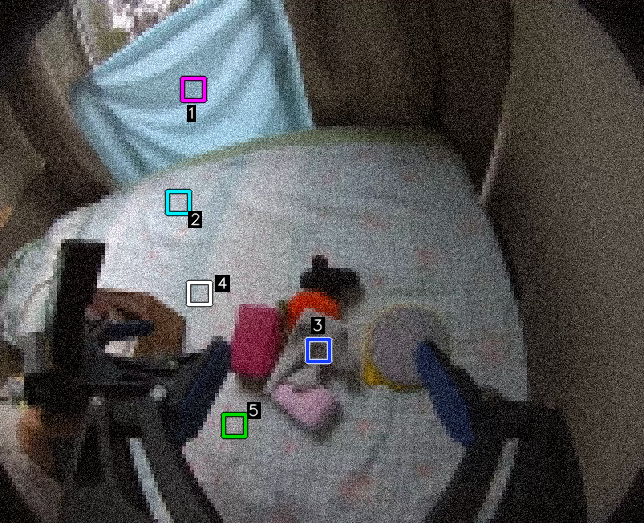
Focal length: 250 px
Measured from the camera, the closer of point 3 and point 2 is point 3.
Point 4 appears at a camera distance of 41.4 centimeters.
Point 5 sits 28.3 centimeters from the camera.
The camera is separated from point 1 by 66.7 centimeters.
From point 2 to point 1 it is 54.5 centimeters.
